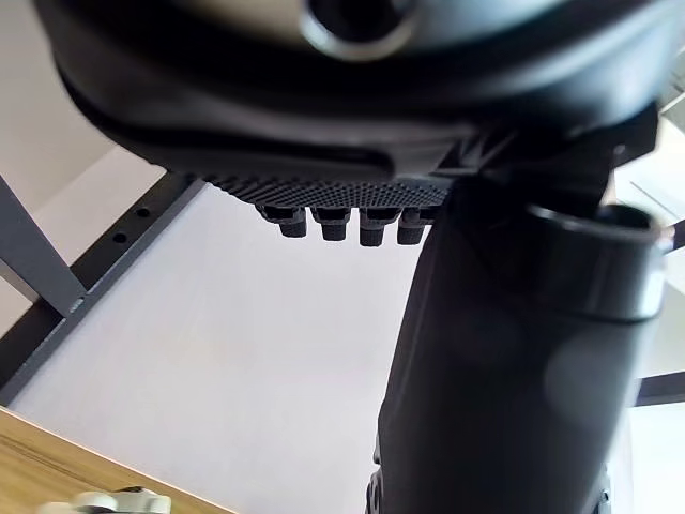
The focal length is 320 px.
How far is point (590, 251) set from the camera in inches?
1.80

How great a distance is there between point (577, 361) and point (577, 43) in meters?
0.042

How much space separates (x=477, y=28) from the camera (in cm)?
3.7

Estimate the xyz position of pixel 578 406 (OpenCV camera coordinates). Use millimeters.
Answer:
(33, 20, 48)

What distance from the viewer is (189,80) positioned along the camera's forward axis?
0.041m

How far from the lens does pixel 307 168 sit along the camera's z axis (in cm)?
5.4

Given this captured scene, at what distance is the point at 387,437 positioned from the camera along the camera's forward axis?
0.062 m

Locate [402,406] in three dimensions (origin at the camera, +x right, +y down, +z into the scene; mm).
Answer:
(8, 23, 57)

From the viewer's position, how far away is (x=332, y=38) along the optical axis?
3.9 centimetres

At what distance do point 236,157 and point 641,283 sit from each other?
6.3cm

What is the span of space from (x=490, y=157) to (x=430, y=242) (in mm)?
19

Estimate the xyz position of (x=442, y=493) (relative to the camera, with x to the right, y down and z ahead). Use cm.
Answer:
(1.4, 3.7, 5.3)

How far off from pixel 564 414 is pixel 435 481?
0.023m

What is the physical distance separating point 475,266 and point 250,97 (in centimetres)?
4.2

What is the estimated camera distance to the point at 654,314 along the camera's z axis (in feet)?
0.155

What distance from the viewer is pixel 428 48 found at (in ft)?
0.129

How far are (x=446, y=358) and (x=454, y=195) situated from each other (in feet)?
0.092

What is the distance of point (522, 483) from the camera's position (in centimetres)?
4.6
